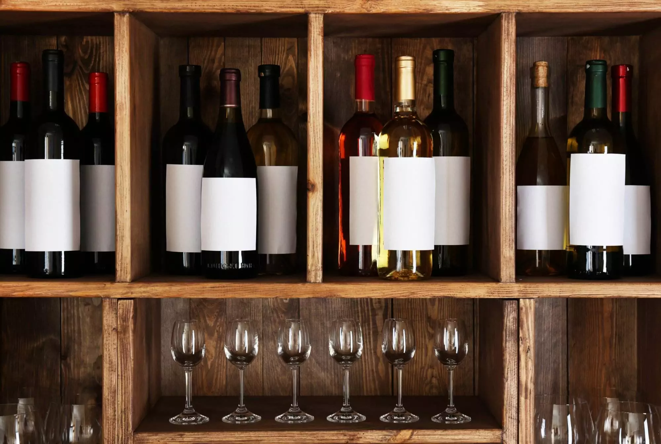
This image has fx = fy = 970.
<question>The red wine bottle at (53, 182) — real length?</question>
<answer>It's 1.0ft long.</answer>
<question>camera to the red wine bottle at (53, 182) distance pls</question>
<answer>Estimated at 4.3ft.</answer>
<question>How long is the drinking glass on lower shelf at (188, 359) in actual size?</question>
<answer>Roughly 0.5ft.</answer>
